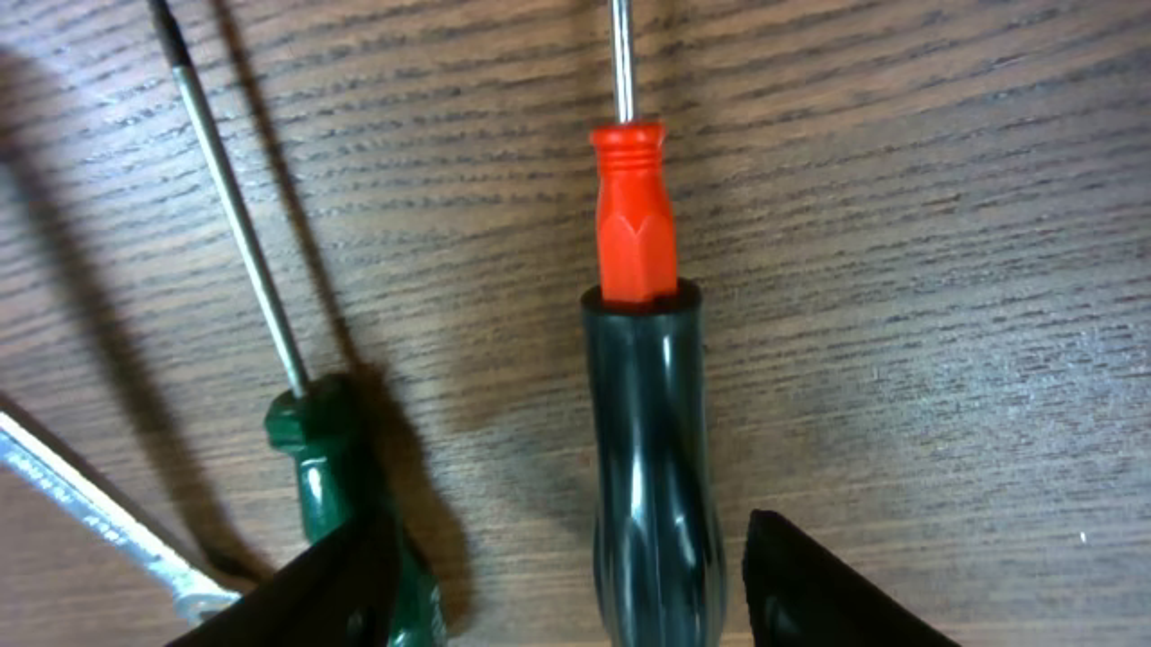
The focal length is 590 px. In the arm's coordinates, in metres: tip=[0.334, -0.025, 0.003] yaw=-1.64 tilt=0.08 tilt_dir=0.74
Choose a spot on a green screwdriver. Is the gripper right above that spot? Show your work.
Green screwdriver: at (317, 419)
Going straight down, the gripper lands at: (574, 474)
Offset right in the image ~ -0.043 m
Offset up in the image ~ 0.016 m
Image right, in the arm's axes = (cos(yaw), sin(yaw)) = (cos(-1.64), sin(-1.64)) = (-0.069, -0.998)
Image up, in the arm's axes = (-sin(yaw), cos(yaw)) = (0.998, -0.069)
Move = offset right * image right + offset up * image up = -0.043 * (-0.069, -0.998) + 0.016 * (0.998, -0.069) = (0.019, 0.042) m
Goal = tip + move = (0.334, -0.025) + (0.019, 0.042) = (0.353, 0.017) m
Distance to move = sqrt(0.019**2 + 0.042**2) = 0.046 m
Lined up (within 0.02 m)? 0.046 >= 0.02, so no
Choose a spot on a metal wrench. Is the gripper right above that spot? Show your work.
Metal wrench: at (58, 477)
Going straight down, the gripper lands at: (574, 474)
Offset right in the image ~ -0.092 m
Offset up in the image ~ 0.003 m
Image right, in the arm's axes = (cos(yaw), sin(yaw)) = (cos(-1.64), sin(-1.64)) = (-0.069, -0.998)
Image up, in the arm's axes = (-sin(yaw), cos(yaw)) = (0.998, -0.069)
Move = offset right * image right + offset up * image up = -0.092 * (-0.069, -0.998) + 0.003 * (0.998, -0.069) = (0.009, 0.092) m
Goal = tip + move = (0.334, -0.025) + (0.009, 0.092) = (0.343, 0.067) m
Distance to move = sqrt(0.009**2 + 0.092**2) = 0.092 m
Lined up (within 0.02 m)? 0.092 >= 0.02, so no
